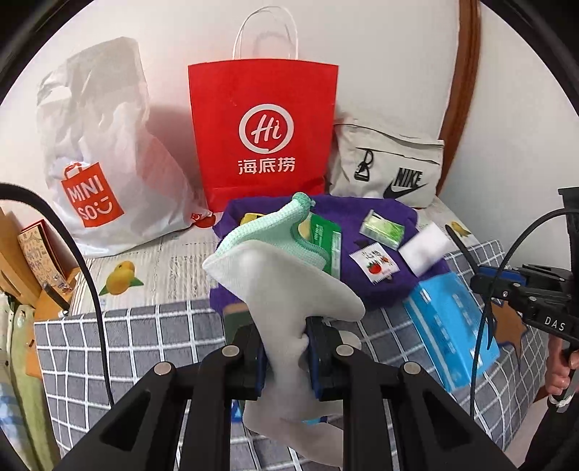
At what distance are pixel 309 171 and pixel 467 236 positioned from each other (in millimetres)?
438

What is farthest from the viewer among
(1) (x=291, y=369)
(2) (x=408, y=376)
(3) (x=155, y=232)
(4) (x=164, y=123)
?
(4) (x=164, y=123)

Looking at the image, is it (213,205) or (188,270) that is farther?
(213,205)

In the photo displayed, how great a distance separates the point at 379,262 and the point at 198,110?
14.26 inches

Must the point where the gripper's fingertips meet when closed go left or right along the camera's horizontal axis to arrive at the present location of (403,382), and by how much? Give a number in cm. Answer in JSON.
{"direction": "right", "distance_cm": 4.0}

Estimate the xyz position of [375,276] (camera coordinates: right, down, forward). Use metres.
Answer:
(0.134, 0.036, 0.313)

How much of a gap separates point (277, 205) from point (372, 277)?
199 mm

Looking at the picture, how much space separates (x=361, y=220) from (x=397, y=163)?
14.8cm

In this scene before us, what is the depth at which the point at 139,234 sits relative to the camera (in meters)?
0.292

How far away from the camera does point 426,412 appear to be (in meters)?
0.043

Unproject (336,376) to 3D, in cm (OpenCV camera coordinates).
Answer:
(1.8, 4.5, 7.1)

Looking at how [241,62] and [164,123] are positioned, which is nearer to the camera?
[241,62]

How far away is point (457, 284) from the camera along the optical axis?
246 millimetres

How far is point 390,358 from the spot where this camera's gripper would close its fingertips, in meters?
0.196

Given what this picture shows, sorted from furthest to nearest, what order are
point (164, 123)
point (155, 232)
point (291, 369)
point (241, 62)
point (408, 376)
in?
point (164, 123)
point (155, 232)
point (241, 62)
point (291, 369)
point (408, 376)

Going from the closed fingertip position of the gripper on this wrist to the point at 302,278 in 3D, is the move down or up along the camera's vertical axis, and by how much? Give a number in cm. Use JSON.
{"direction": "up", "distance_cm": 2.3}

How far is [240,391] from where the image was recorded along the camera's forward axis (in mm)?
65

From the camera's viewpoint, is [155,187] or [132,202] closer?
[132,202]

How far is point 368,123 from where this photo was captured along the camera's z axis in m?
0.361

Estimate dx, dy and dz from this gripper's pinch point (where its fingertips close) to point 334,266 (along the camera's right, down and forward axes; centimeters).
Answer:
(7.0, -1.4, 17.9)

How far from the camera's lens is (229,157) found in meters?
0.331

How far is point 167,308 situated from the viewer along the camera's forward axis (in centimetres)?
24.3

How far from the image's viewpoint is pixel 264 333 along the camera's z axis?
0.088 meters

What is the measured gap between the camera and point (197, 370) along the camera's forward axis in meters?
0.072

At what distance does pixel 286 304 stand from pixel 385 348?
225 mm

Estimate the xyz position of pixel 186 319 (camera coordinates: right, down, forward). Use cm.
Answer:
(-12.0, 8.2, 24.1)

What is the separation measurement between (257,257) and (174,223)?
297mm
